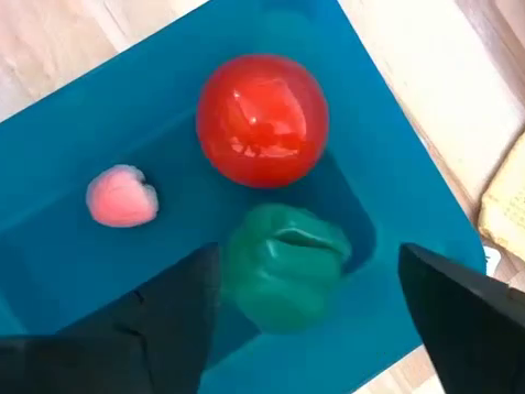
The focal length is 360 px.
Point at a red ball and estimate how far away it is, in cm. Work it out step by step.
Pixel: (262, 119)
Edge pixels: (261, 55), (261, 187)
Apparent size = 187 - 55 = 132 px
Physical size ≈ 5.0 cm
Depth = focal length * physical size / apparent size = 360 * 5.0 / 132 = 13.6 cm
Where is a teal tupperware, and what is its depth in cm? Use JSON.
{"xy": [35, 165], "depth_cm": 16.4}
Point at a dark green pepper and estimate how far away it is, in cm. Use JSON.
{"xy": [287, 264], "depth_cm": 12.8}
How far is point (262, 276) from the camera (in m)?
0.126
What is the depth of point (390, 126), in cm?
18.1
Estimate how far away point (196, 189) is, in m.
0.171
